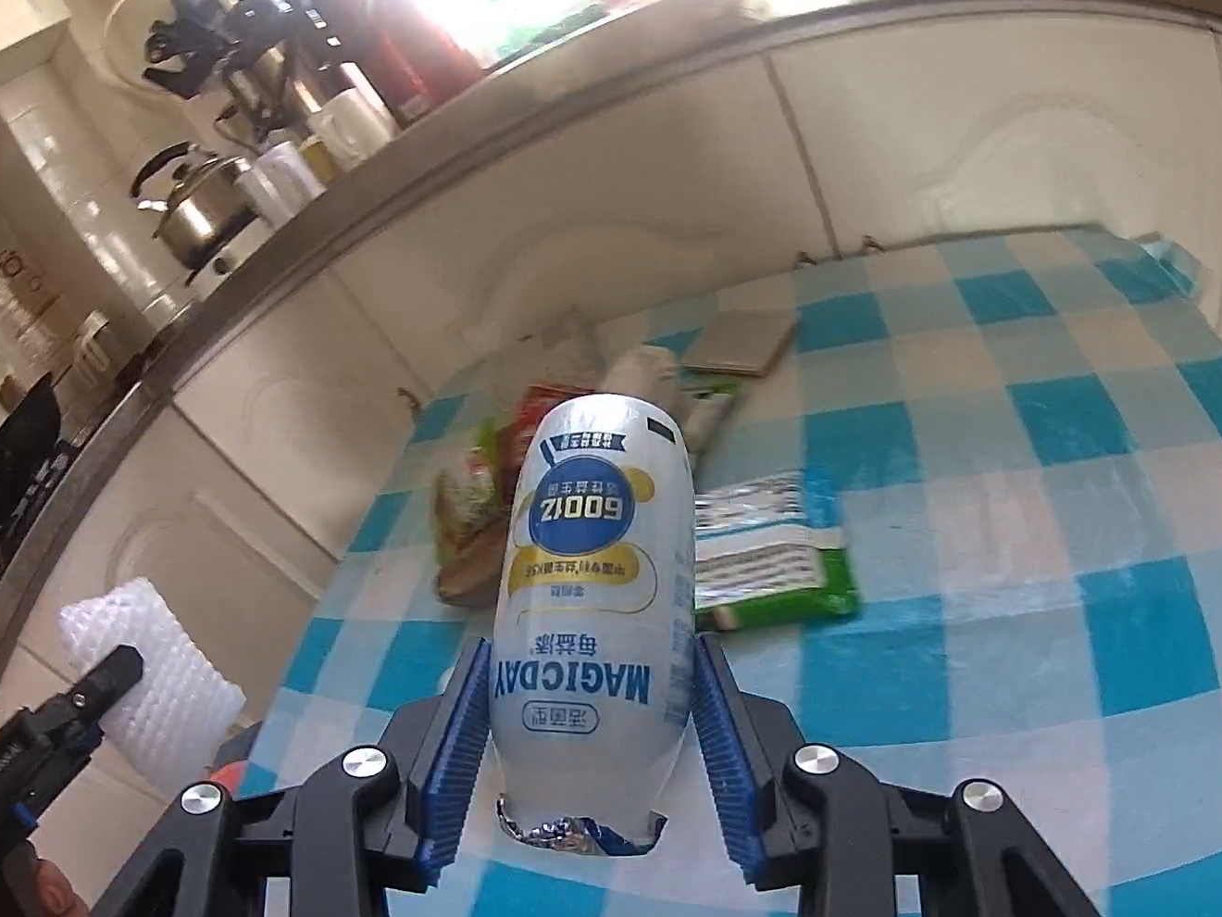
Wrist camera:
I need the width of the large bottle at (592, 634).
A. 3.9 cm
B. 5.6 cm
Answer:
A
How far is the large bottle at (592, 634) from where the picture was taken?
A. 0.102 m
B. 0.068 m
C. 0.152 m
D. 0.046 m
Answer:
A
